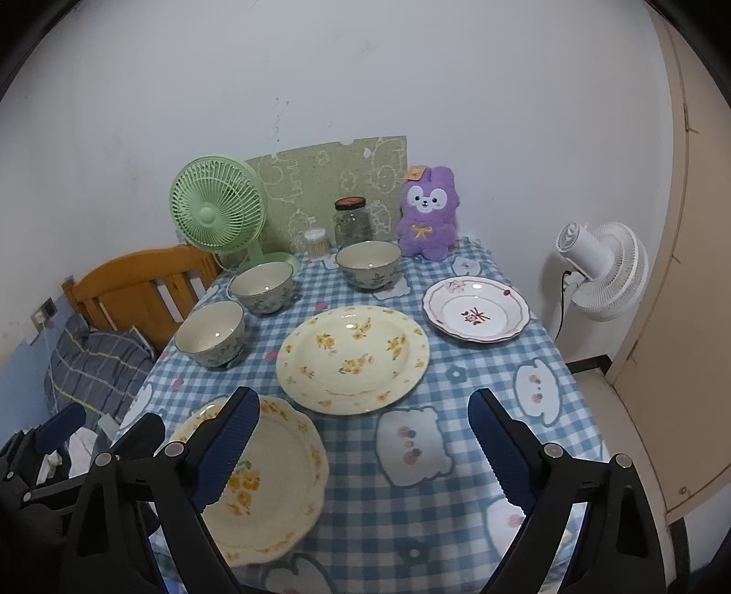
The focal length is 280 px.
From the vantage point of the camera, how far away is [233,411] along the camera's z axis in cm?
9.2

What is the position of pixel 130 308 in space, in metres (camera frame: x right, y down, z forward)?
(-0.899, -0.019, 0.812)

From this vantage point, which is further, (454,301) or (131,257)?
(131,257)

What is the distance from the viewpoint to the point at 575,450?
22.8 centimetres

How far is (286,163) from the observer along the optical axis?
0.60 m

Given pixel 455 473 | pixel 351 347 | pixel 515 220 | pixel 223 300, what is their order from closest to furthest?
pixel 455 473 → pixel 351 347 → pixel 223 300 → pixel 515 220

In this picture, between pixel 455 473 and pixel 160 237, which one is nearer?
pixel 455 473

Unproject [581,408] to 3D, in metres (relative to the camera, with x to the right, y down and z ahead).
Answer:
(0.282, 0.123, 0.268)

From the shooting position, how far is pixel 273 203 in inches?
26.10

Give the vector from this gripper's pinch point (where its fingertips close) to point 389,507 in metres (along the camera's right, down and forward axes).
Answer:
(0.024, 0.155, 0.100)

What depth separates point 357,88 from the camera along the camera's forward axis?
0.49m

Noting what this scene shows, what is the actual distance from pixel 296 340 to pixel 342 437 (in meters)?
0.16

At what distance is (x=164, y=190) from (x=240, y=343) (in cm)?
59.1

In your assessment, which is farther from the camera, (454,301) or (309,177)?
(309,177)

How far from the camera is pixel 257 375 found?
39.7 cm

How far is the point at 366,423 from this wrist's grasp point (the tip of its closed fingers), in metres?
0.21

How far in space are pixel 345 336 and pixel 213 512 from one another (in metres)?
0.31

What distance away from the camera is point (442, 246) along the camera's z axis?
599mm

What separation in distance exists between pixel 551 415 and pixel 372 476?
0.23 meters

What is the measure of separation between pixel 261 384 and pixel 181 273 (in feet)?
1.96

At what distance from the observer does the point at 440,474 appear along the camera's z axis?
251 millimetres

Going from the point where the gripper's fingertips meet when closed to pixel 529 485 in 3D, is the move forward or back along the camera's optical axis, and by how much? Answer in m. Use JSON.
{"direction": "back", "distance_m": 0.070}

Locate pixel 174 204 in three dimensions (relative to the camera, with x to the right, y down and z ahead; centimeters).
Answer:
(-38.1, -21.9, 44.4)

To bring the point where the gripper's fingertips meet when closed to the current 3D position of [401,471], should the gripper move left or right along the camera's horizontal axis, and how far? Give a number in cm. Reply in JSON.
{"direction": "right", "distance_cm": 3.9}

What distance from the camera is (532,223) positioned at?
67.9 centimetres

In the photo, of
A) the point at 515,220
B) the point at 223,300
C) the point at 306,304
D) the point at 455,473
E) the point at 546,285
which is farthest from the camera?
the point at 546,285

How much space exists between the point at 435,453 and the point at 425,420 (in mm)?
45
